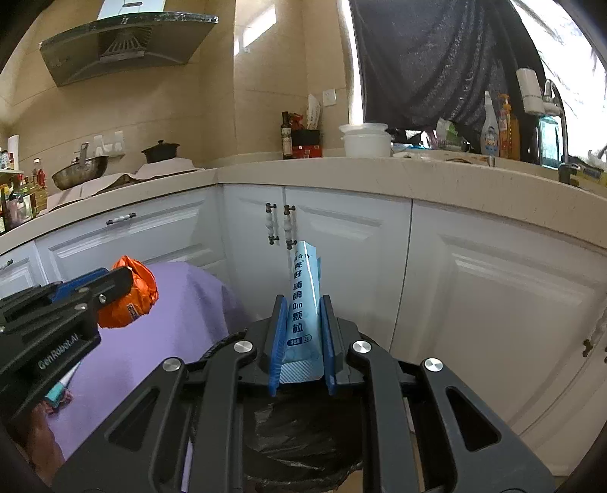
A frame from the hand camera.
- farther from lens, pixel column 326, row 339 or pixel column 479, row 339: pixel column 479, row 339
- farther from lens, pixel column 132, row 184 or pixel column 456, row 399: pixel column 132, row 184
- farther from lens, pixel column 304, row 66 or pixel column 248, row 70: pixel column 304, row 66
- pixel column 234, row 370 range from camera: 6.3 centimetres
- distance pixel column 248, row 70 to pixel column 132, row 184: 71.4 centimetres
